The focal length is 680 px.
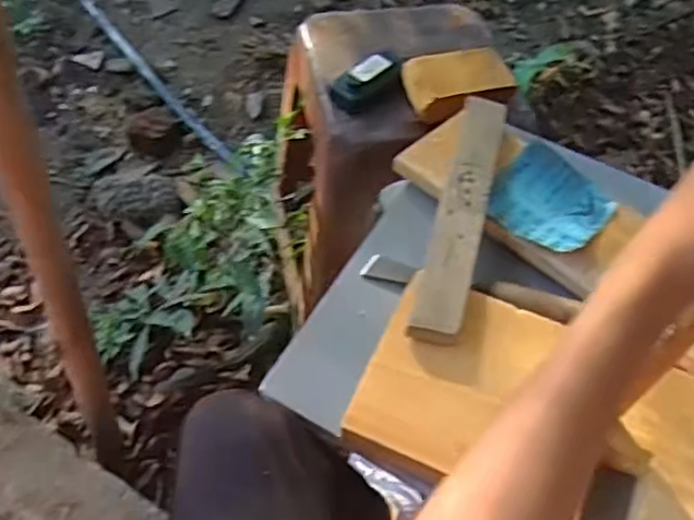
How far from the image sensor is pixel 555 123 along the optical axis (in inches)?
56.17

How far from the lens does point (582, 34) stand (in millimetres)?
1611

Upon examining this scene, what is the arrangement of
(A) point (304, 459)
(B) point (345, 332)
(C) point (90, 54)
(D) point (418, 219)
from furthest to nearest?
(C) point (90, 54)
(D) point (418, 219)
(B) point (345, 332)
(A) point (304, 459)

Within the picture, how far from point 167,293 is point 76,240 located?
0.237m

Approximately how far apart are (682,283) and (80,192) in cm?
122.1

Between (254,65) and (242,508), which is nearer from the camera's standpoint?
(242,508)

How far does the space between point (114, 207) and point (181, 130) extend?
24.6 centimetres

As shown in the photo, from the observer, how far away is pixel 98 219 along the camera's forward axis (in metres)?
1.216

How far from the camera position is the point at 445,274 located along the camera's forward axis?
1.897 feet

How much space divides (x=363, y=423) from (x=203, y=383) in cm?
56.1

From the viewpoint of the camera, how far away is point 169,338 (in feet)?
3.458

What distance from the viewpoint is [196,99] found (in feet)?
4.776

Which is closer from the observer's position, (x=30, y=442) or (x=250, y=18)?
(x=30, y=442)

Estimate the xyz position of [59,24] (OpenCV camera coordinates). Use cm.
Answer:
(-66.5, -54.4, 157.7)

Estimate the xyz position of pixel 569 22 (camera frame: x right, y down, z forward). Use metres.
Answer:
(0.540, -0.577, 1.658)

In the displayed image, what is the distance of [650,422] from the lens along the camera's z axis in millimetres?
535

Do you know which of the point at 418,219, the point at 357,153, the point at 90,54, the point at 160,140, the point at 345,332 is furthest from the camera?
the point at 90,54

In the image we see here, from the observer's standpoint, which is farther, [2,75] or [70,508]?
[70,508]

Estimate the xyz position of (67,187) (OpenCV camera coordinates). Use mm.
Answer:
(-534, -138, 1300)

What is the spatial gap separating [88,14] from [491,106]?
4.029ft

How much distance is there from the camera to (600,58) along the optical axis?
156.8 centimetres

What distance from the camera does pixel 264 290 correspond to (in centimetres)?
91.2

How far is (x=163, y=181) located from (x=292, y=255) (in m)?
0.380
